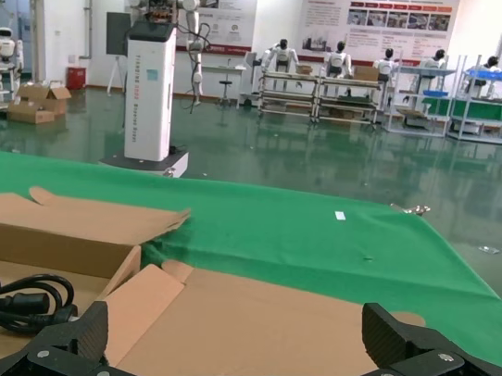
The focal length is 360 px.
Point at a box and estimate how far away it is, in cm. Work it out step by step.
Position in the image: (365, 72)
Edge pixels: (355, 72), (378, 75)
Apparent size = √((378 − 355)² + (75 − 72)²) = 23 px
Actual size ≈ 34.2 cm
Distance = focal length × actual size / apparent size = 360 × 34.2 / 23 = 535.3 cm
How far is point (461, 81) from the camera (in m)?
5.237
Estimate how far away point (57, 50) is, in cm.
635.0
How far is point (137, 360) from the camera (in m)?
0.309
